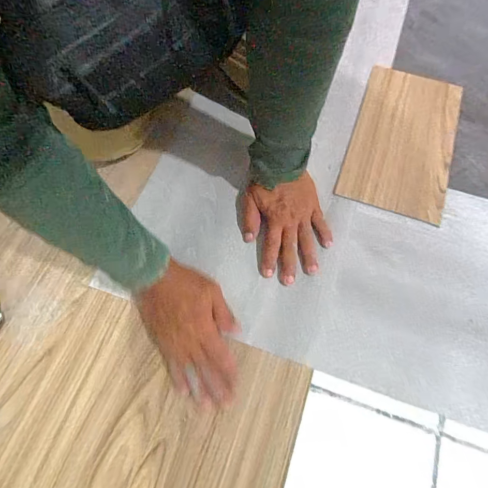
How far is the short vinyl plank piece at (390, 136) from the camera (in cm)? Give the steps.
Edge pixels: (427, 78), (385, 210)
Physical span ≈ 22.0 cm
Span in the image = √((427 − 385)² + (210 − 78)²) = 139 px
Focal length ≈ 360 px
Distance from the camera = focal length × physical span ÷ span in the image = 360 × 22.0 ÷ 139 = 57.0 cm
